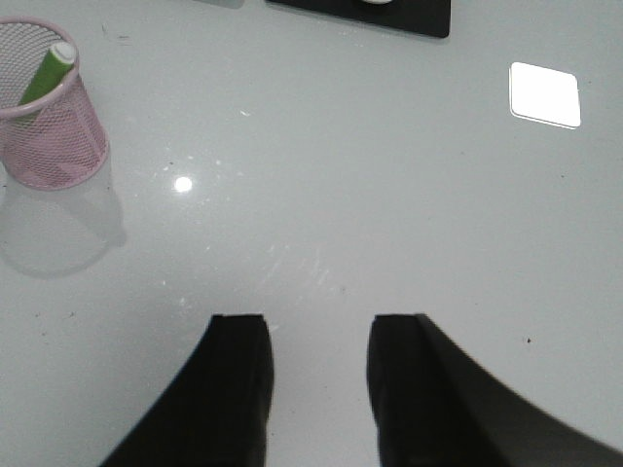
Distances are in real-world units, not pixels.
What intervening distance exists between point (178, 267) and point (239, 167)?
0.105 metres

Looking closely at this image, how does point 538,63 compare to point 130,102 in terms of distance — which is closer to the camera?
point 130,102

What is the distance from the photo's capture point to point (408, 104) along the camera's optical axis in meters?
0.482

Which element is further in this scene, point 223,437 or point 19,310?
point 19,310

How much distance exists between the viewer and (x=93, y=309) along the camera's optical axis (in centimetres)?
35.1

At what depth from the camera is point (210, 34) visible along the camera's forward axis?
494 millimetres

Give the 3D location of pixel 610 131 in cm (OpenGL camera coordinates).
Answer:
(31.1, 9.3, -49.7)

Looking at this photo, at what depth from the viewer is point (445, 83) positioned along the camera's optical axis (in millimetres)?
502

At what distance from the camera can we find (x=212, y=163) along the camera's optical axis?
42.2 centimetres

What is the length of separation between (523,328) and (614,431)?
9.3 cm

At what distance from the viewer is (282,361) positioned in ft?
1.146

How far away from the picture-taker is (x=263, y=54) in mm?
490

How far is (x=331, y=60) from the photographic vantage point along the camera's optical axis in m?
0.498

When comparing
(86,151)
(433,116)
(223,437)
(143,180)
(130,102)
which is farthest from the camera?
(433,116)

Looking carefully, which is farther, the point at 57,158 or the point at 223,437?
the point at 57,158

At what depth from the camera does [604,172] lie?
0.470m

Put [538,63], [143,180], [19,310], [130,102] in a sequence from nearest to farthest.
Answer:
[19,310]
[143,180]
[130,102]
[538,63]

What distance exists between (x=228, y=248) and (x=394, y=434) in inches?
12.37

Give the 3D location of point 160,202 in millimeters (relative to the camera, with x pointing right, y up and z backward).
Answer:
(-123, 16, -398)

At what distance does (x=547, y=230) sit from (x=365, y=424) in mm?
239

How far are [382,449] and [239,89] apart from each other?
1.367ft

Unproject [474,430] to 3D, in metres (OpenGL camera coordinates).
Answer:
(0.025, -0.031, -0.072)

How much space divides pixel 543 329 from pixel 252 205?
0.840ft
